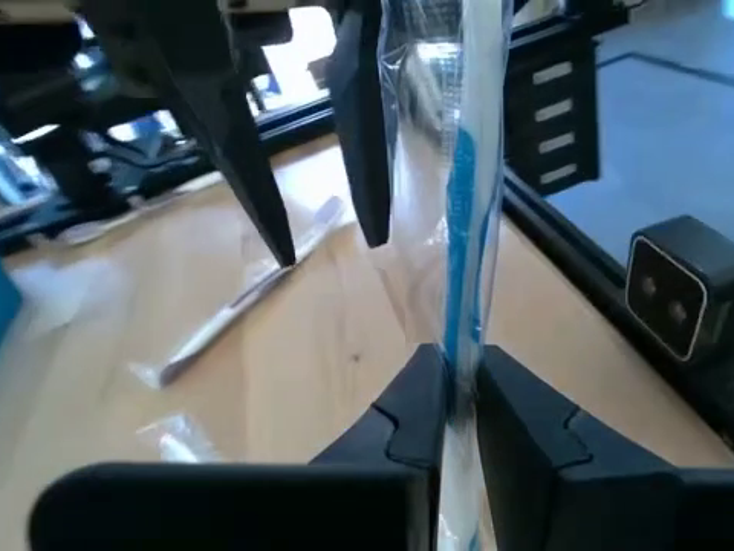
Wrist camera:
closer to camera: the spot at pixel (x=707, y=314) or the wrapped blue toothbrush at (x=461, y=199)? The wrapped blue toothbrush at (x=461, y=199)
If you measured straight from the spot at pixel (x=97, y=453) to the wrapped blue toothbrush at (x=461, y=199) with a ruler, what would you get? 10.9 inches
Camera distance of the spot at pixel (x=476, y=92)? 2.9 inches
Is the spot at pixel (x=97, y=453) or is the spot at pixel (x=678, y=147) the farther one from the camera? The spot at pixel (x=678, y=147)
What is the Euclidean distance between the spot at pixel (x=476, y=92) and the spot at pixel (x=248, y=403)? 9.3 inches
